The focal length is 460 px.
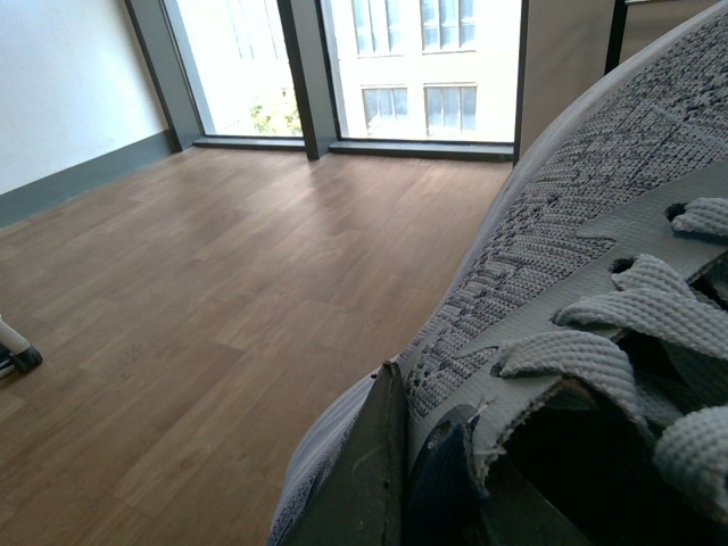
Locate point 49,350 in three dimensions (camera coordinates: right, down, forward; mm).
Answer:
(-748, 172, 1071)

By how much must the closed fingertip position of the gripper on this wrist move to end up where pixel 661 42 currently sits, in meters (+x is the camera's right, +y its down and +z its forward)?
(0.070, -0.084, 0.017)

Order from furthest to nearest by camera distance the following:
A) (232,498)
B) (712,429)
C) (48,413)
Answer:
1. (48,413)
2. (232,498)
3. (712,429)

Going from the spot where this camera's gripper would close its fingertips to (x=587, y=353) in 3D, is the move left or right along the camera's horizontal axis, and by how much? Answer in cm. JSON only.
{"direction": "right", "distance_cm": 2.4}

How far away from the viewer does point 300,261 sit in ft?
4.094

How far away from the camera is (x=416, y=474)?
0.230 ft

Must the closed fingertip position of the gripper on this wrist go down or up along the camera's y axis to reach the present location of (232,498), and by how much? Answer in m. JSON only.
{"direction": "down", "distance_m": 0.309}

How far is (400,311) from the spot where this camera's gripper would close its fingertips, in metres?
0.885

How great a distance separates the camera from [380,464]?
0.220ft

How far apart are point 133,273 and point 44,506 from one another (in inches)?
30.15

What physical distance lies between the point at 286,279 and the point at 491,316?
1109 millimetres

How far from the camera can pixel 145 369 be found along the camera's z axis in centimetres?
95.9

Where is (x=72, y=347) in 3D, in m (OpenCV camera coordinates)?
(-0.694, 0.164, 1.072)

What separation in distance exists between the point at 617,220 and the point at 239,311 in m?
1.058

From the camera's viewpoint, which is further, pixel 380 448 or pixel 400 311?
pixel 400 311

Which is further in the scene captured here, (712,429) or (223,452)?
(223,452)

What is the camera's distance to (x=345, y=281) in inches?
43.98

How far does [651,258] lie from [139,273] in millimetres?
1457

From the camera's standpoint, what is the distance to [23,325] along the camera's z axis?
1.183 m

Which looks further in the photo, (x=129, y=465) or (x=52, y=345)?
(x=52, y=345)

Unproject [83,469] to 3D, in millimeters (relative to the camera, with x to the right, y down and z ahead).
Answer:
(-473, 322, 760)

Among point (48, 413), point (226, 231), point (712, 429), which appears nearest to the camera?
point (712, 429)

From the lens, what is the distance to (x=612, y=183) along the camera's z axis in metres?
0.095

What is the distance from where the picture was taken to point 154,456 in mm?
761

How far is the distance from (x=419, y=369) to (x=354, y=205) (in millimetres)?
1480

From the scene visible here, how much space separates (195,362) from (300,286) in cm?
31.2

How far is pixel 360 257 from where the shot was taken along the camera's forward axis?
1.218 metres
